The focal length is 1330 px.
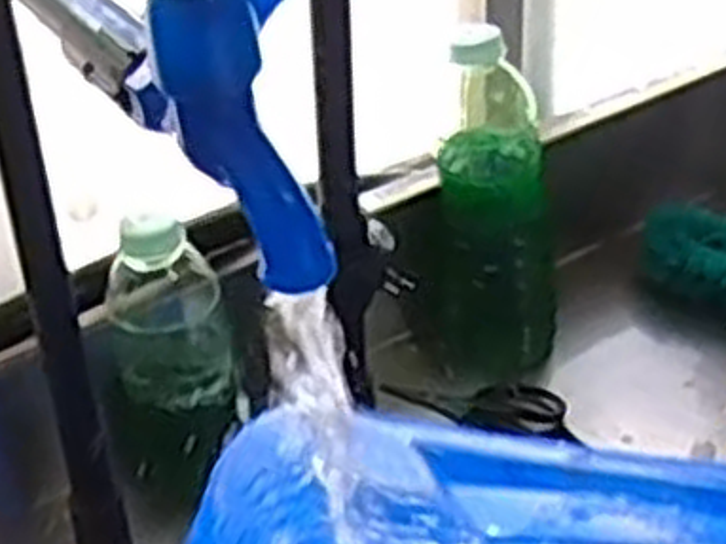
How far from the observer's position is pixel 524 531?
0.450 meters

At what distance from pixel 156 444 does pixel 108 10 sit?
35.0cm

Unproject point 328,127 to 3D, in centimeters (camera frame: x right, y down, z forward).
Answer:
(-1.6, -6.9, 64.0)

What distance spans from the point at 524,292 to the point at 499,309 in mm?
22

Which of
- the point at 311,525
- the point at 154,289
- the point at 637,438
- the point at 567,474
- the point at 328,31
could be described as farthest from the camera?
the point at 637,438

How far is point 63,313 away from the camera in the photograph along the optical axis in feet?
2.027

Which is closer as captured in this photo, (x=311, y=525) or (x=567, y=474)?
(x=311, y=525)

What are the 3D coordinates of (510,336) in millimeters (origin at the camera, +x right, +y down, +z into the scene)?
(91, 40, 820)

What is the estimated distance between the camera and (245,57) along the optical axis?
34.9cm

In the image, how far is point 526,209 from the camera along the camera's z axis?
77.4 centimetres

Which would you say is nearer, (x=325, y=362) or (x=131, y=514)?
(x=325, y=362)

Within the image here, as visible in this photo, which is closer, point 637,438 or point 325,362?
point 325,362

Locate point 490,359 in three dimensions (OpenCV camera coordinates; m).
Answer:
(0.079, 0.054, 0.830)

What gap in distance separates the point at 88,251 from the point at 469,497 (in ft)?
1.176

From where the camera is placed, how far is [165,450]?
71.3cm

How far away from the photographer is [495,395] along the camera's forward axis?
785mm

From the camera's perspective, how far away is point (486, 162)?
2.472 ft

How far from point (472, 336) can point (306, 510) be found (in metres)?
0.420

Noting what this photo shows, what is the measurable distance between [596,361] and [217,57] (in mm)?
526

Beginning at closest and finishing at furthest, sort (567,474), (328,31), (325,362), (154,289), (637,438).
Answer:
(325,362) < (567,474) < (328,31) < (154,289) < (637,438)

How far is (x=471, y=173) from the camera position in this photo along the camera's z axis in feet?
2.499

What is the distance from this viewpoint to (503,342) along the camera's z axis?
82.2 cm

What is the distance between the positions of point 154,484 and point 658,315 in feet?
1.153
